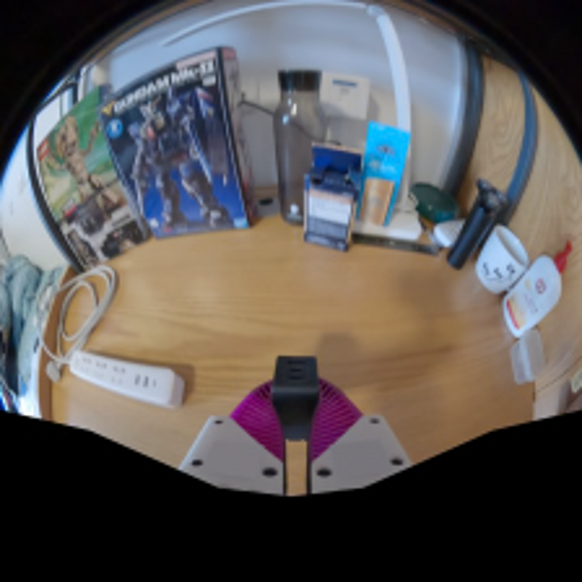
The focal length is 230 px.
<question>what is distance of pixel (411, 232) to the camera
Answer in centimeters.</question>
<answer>32.9 cm from the camera.</answer>
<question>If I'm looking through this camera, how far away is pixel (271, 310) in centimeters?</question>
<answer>That's 28.4 cm.</answer>
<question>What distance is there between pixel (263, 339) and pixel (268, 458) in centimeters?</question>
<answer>Looks like 19.7 cm.</answer>
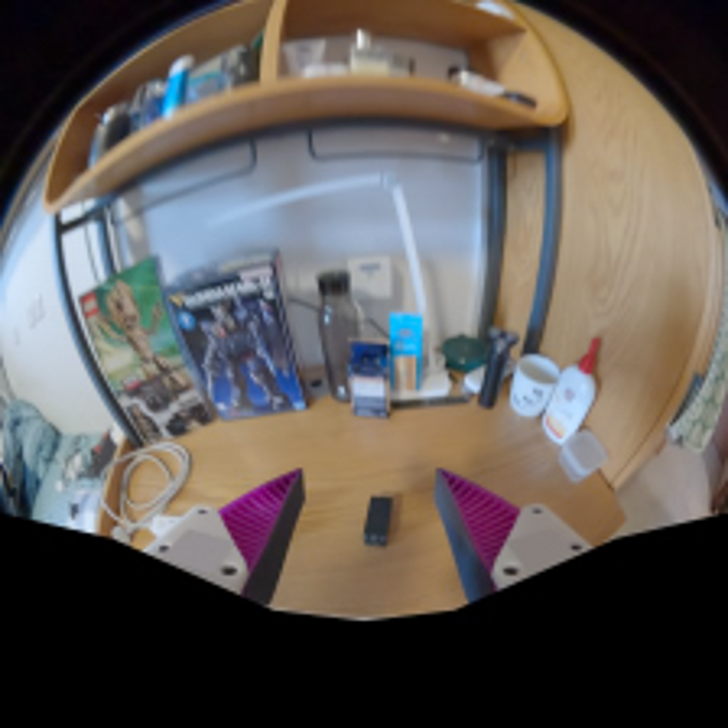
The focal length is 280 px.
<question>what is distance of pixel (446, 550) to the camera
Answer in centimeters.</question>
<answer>31.1 cm from the camera.</answer>
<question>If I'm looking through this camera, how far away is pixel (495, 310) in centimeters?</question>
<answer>That's 65.9 cm.</answer>
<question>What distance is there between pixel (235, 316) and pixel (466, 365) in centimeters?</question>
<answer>Looks like 47.1 cm.</answer>
